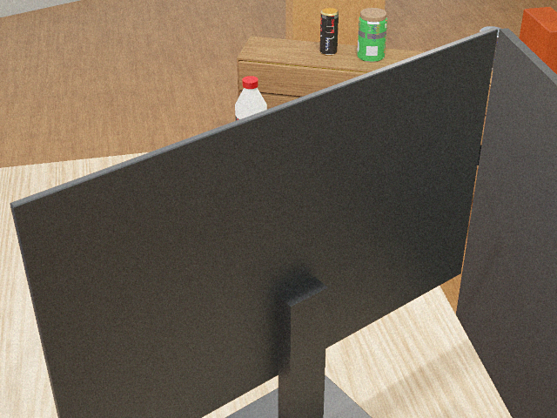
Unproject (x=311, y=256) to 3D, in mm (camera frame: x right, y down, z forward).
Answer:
(38, 55, 989)

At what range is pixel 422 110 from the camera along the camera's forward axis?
0.99 meters

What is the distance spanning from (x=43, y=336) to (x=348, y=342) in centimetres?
61.8

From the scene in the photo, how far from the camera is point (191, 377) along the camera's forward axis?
0.96 m

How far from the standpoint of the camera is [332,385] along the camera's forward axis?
1.23m

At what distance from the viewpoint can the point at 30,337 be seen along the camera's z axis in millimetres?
1328

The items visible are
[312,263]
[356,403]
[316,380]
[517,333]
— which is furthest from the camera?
[517,333]

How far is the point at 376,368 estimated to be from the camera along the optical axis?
1270mm

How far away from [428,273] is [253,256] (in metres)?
0.33

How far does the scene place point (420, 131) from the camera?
1006mm

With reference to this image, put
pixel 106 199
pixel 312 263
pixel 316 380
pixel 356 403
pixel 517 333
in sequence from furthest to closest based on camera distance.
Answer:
pixel 517 333
pixel 356 403
pixel 316 380
pixel 312 263
pixel 106 199

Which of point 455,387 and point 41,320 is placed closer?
point 41,320

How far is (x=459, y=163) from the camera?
1.09m

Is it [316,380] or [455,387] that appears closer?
[316,380]

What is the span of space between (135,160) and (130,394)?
278 millimetres

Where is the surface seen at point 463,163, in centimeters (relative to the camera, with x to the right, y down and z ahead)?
(23.6, -5.8, 109.2)

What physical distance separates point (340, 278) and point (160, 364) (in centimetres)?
25.3

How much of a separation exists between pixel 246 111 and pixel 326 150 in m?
0.75

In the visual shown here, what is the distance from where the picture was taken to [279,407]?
1085 millimetres

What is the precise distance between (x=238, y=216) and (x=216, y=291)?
0.09 m

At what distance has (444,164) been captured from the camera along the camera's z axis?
3.499 feet

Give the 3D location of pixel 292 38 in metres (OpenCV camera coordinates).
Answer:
(0.054, -0.639, 3.216)

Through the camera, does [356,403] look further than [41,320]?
Yes
